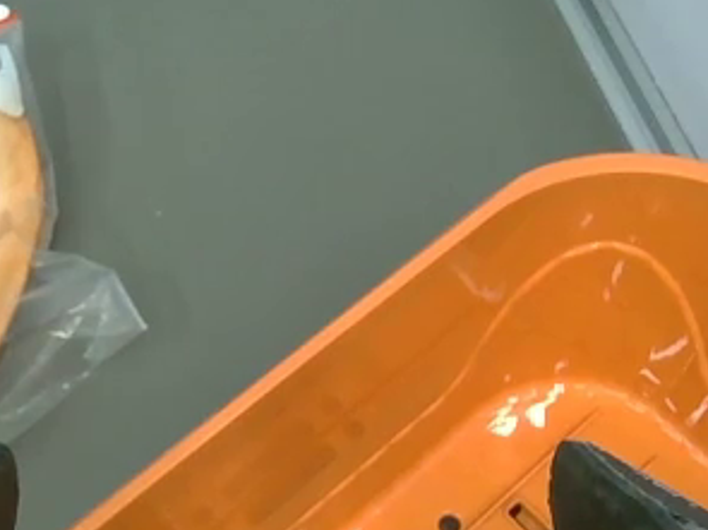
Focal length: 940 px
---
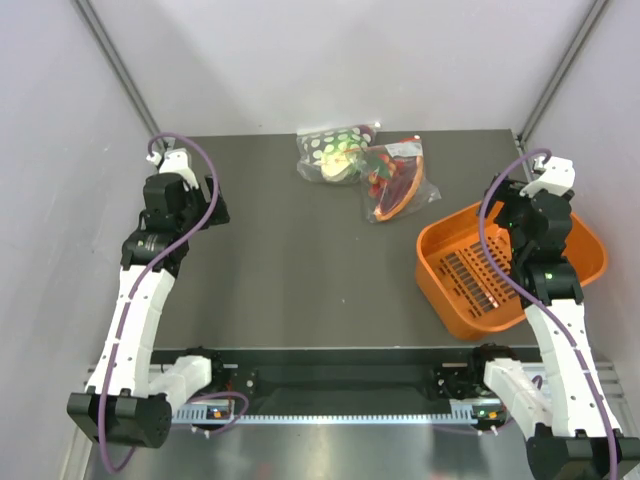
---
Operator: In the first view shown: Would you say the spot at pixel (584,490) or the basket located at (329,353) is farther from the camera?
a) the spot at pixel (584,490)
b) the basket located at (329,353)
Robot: b)
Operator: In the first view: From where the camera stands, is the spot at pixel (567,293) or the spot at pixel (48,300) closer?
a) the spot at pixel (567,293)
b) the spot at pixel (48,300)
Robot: a)
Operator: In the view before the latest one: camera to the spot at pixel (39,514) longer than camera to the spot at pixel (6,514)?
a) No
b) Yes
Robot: b)
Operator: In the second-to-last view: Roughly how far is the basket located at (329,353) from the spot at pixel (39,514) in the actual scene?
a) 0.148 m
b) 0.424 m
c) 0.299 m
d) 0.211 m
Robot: d)
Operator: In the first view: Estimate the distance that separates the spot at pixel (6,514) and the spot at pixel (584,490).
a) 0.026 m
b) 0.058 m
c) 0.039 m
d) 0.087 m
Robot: d)
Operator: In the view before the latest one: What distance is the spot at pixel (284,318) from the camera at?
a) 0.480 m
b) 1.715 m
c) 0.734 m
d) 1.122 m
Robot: a)
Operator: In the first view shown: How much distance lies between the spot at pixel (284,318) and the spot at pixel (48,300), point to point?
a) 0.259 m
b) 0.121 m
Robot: b)
